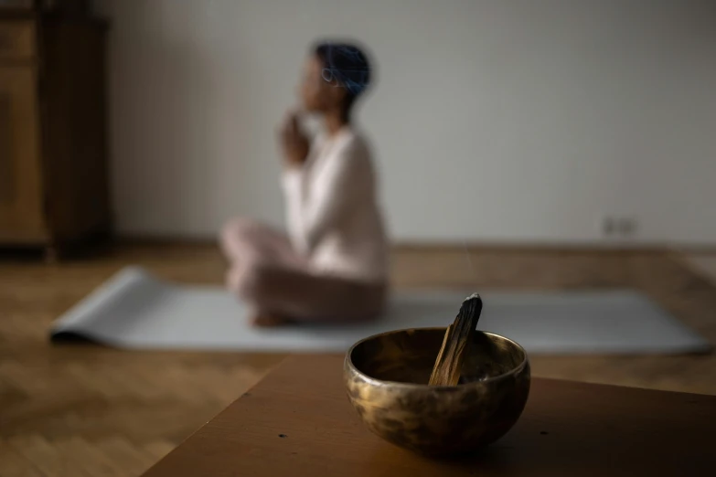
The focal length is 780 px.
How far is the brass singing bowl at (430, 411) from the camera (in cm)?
61.1
